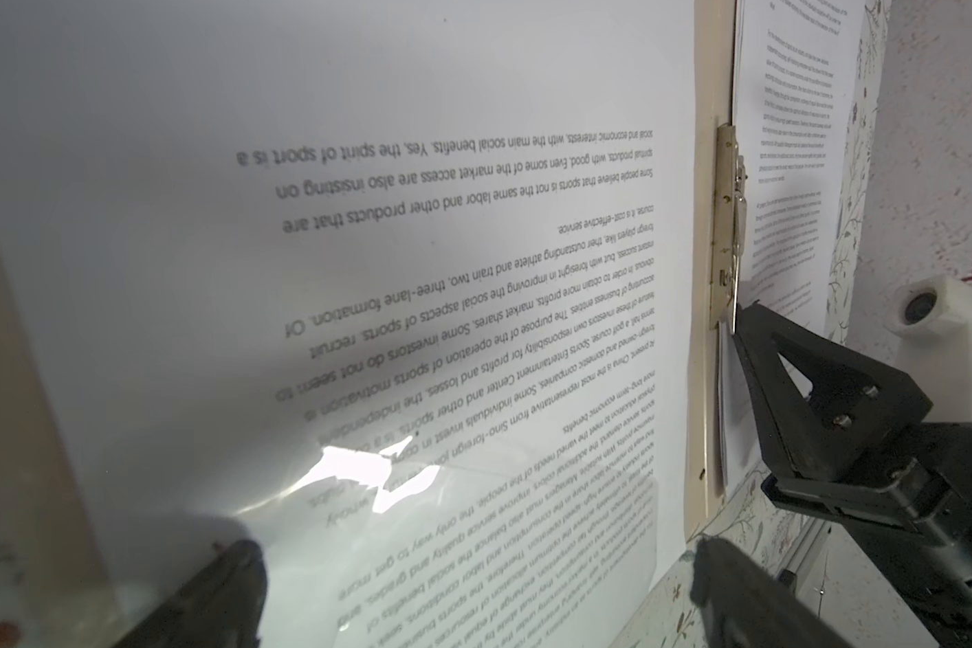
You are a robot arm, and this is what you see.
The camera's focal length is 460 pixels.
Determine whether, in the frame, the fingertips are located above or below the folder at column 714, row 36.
below
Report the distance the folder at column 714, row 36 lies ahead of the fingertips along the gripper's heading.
about 6.3 inches
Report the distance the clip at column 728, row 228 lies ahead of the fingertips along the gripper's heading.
about 6.0 inches
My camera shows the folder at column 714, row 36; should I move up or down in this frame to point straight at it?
up
